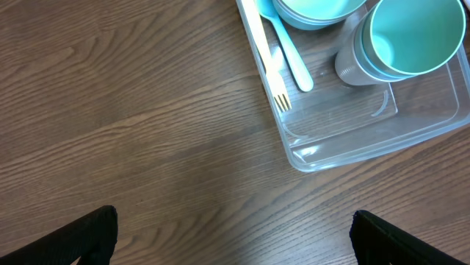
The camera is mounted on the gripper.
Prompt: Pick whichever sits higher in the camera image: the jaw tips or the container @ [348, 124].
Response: In the camera image, the container @ [348, 124] appears higher than the jaw tips.

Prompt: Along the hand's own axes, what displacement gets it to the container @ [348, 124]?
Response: It's 152 mm right, 58 mm down and 225 mm forward.

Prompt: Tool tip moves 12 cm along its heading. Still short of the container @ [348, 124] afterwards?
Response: Yes

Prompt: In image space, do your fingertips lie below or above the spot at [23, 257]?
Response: In the image, the fingertips are above the spot at [23, 257].

